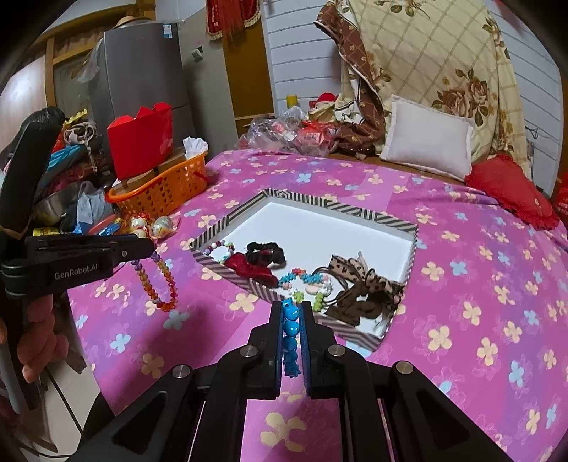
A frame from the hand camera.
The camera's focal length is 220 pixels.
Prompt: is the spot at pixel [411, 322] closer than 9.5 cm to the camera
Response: nope

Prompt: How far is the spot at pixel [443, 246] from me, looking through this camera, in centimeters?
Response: 32.6 cm

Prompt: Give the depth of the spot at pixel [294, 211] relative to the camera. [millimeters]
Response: 449 mm

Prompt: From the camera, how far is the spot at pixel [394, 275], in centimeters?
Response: 29.3 cm

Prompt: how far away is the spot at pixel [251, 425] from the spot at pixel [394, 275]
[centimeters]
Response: 26.8 cm

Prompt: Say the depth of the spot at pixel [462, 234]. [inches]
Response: 13.6 in

